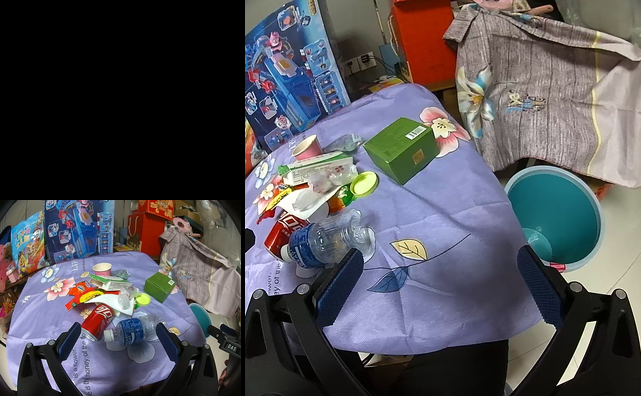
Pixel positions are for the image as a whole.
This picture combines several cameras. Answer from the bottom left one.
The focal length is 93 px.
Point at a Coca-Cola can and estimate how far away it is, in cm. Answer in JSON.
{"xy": [98, 320], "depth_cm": 21.3}
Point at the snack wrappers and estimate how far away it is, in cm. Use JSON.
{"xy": [84, 296], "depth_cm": 25.0}
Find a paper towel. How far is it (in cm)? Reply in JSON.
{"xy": [111, 304], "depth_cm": 22.9}
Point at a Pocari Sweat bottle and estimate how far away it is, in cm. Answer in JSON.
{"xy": [131, 331], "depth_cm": 19.0}
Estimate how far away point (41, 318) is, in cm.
25.1
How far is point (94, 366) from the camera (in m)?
0.173
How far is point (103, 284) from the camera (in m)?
0.248
